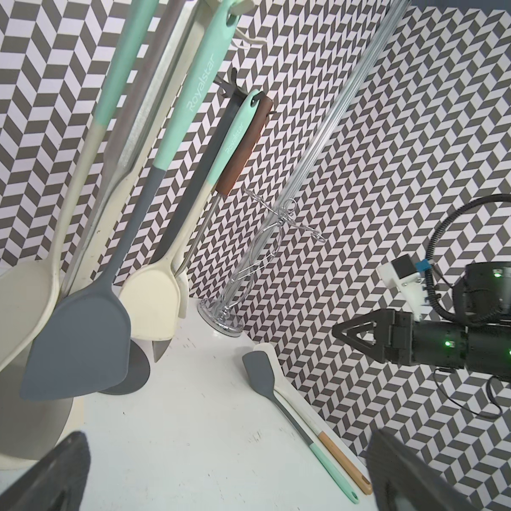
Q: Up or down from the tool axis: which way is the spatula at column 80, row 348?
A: down
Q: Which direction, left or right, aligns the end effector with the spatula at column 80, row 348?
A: left
